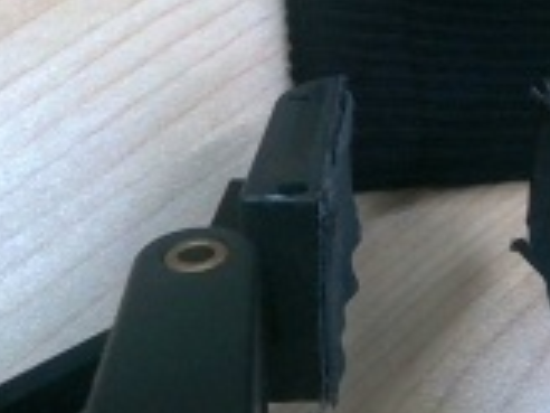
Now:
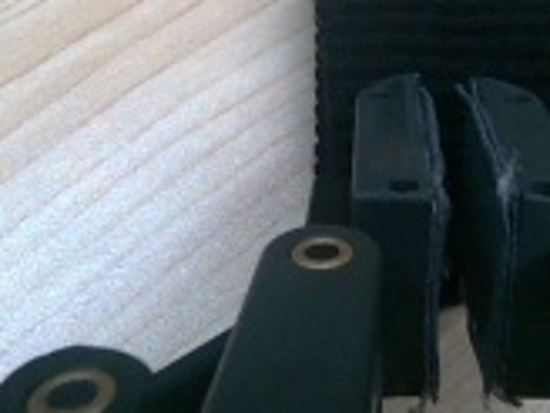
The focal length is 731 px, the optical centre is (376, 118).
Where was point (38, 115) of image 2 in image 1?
out of view
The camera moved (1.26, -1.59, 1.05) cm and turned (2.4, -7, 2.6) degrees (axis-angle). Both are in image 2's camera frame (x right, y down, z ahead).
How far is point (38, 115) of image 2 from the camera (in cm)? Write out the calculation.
Same point in image 1: out of view, so can't triangulate
Depth by eye ≈ 12.3 cm
